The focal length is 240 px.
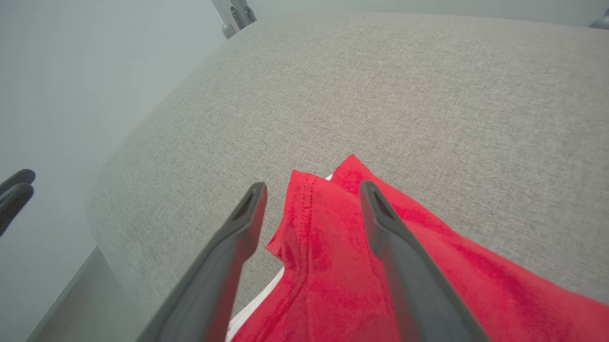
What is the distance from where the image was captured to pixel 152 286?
0.225 meters

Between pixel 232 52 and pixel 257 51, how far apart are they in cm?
5.9

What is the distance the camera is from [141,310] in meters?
0.224

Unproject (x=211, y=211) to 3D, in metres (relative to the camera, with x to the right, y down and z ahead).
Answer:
(-0.090, 0.041, 0.230)

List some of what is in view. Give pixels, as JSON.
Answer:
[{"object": "red cloth", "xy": [333, 265]}]

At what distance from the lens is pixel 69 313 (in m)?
0.606

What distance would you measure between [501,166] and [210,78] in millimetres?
390

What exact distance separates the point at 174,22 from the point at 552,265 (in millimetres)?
902

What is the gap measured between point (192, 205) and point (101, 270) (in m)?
0.625

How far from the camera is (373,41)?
0.285 metres

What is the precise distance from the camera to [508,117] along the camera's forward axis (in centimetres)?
17.7

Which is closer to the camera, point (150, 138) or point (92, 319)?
point (150, 138)

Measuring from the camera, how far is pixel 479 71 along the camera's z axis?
0.689ft

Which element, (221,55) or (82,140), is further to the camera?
(82,140)

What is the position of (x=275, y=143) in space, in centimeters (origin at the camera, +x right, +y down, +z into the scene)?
(-2.9, -2.7, 24.3)

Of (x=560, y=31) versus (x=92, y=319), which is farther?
(x=92, y=319)

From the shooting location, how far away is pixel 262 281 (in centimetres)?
18.0

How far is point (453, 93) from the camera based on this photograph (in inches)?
8.05
